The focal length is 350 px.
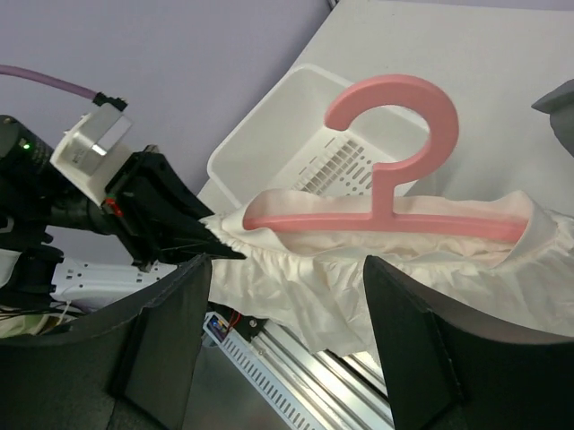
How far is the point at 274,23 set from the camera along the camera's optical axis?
0.86m

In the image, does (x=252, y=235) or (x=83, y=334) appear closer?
(x=83, y=334)

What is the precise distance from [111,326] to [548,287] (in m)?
0.28

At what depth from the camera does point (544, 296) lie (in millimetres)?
252

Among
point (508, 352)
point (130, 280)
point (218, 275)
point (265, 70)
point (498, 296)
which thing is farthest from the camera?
point (265, 70)

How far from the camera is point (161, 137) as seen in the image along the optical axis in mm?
789

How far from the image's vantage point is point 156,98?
74.3 cm

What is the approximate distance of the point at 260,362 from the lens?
63.3cm

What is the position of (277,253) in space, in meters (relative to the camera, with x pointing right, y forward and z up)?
(-0.011, 0.306, -0.030)

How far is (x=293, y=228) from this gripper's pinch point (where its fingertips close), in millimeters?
140

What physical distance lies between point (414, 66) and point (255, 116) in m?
0.35

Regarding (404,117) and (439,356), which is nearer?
(439,356)

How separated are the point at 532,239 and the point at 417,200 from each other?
0.255ft

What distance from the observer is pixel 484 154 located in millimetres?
593

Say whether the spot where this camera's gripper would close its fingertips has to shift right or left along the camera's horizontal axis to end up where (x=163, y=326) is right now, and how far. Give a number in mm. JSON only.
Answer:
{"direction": "left", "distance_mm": 33}

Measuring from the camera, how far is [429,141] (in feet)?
0.66

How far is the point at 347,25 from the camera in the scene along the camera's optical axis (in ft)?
2.87

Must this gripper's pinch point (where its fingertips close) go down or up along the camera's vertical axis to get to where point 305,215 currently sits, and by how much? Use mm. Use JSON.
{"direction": "up", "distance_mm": 22}

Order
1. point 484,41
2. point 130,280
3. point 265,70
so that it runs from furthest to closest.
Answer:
1. point 265,70
2. point 484,41
3. point 130,280

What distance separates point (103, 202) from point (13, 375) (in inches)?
10.12

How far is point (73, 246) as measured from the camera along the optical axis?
2.488 ft

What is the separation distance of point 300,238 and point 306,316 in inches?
3.60

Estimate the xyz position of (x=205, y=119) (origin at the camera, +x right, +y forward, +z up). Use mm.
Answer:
(-205, 849, 241)

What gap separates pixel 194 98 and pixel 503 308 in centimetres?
74.7

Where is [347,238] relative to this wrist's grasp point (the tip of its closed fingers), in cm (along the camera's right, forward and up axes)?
(4.8, 13.5, 0.3)

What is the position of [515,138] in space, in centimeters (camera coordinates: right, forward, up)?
(37.5, 58.0, 13.4)

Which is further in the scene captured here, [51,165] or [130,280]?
[130,280]
